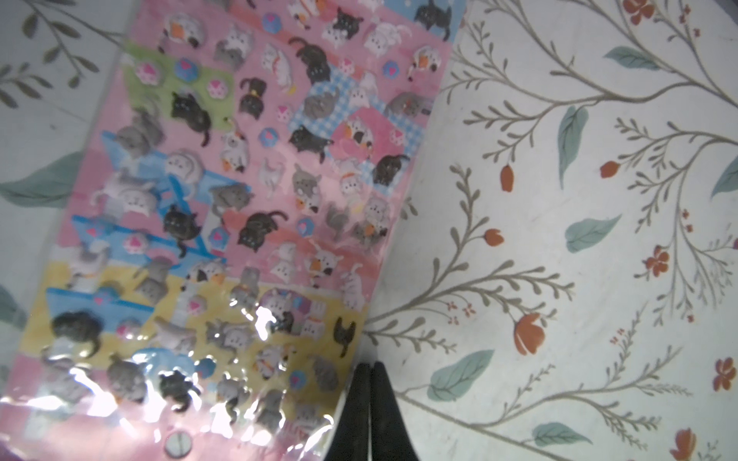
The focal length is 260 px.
Tell me the distance from the viewpoint to the point at (x=399, y=105). No need to be exact. Depth: 95 mm.
Need the camera-distance difference: the point at (x=566, y=120) minus the pink cat sticker sheet at pixel (x=240, y=199). No need to be exact. Close to 22 mm.
I'd like to know the distance between the pink cat sticker sheet at pixel (x=240, y=199) and the point at (x=399, y=105). No need to be exact. Around 64 mm, point to point.
Find the depth of the point at (x=167, y=226). No need to be exact. Approximately 82 mm.
what depth is the point at (x=191, y=337) at
No need to be exact. About 85 mm from the camera.
From the point at (x=499, y=36), how far is the point at (x=566, y=120)? No need to be exact. Best guess: 43 mm.
how far between the point at (x=191, y=337) and the point at (x=481, y=109)
No need to be exact. Close to 130 mm.
Camera-to-point at (x=499, y=36) range? No need to be exact. Its depth is about 102 mm.
